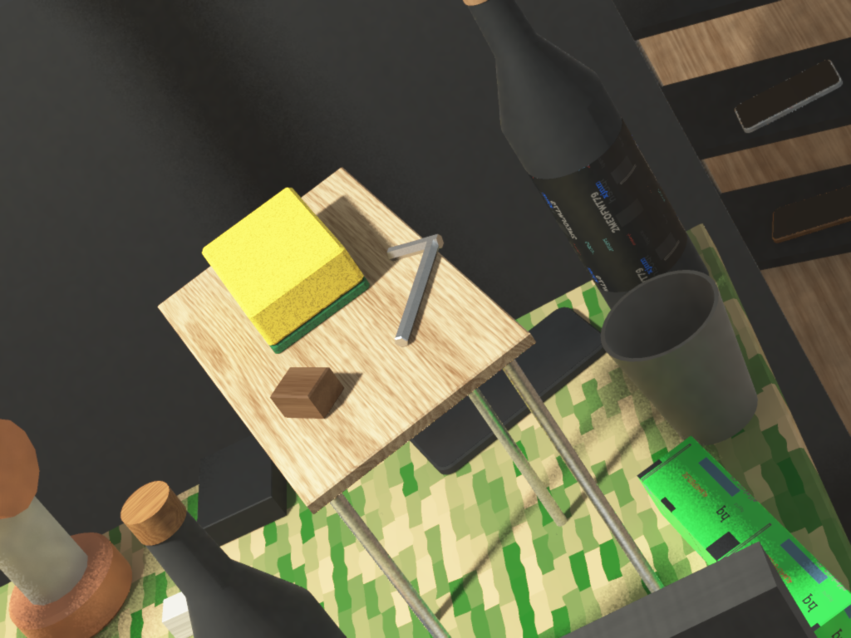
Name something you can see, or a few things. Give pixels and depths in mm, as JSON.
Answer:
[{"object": "sponge", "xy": [285, 269], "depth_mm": 1111}, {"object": "hex key", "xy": [419, 281], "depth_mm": 1082}]

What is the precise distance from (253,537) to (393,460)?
12.2cm

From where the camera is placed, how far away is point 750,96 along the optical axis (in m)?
2.784

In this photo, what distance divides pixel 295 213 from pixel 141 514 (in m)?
0.199

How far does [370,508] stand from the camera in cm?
148.5

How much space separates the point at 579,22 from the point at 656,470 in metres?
0.620

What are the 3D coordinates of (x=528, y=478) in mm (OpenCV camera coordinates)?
(68, 105, 1340)

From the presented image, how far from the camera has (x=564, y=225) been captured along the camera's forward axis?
1.434 m

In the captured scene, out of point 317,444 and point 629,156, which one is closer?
point 317,444

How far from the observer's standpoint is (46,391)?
195.3cm

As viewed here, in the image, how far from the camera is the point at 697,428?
134.0 cm

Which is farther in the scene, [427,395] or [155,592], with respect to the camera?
[155,592]

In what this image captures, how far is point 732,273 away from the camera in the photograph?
197.0cm

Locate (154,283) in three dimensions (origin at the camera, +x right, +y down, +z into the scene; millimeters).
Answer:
(-253, -33, 1901)

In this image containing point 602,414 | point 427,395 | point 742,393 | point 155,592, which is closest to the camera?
point 427,395

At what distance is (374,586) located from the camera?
1.418 m

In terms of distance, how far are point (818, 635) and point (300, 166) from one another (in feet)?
2.782

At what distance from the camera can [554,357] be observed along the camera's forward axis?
149.4 cm
